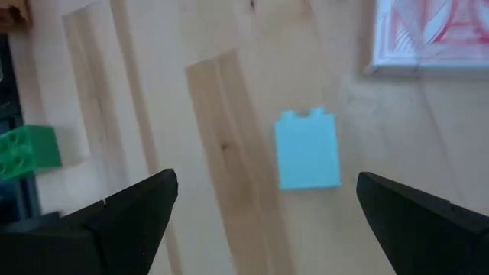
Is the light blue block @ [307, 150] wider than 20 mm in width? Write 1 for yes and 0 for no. 1
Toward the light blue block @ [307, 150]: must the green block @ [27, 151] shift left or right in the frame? right
